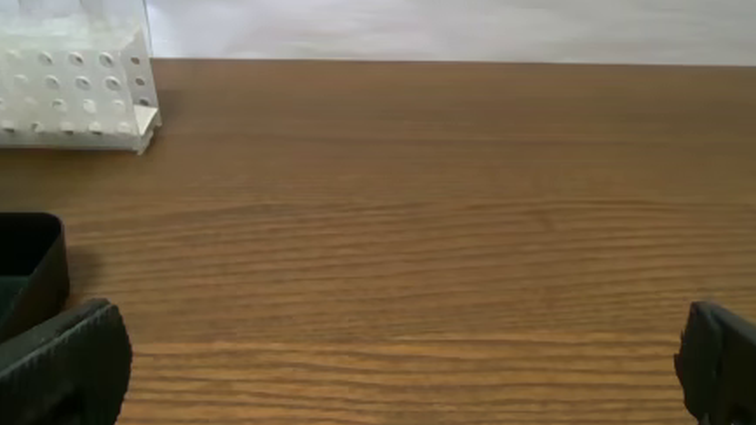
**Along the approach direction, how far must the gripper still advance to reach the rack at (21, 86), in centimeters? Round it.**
30 cm

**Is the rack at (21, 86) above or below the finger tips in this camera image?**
above

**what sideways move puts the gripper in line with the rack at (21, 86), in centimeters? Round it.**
left by 31 cm

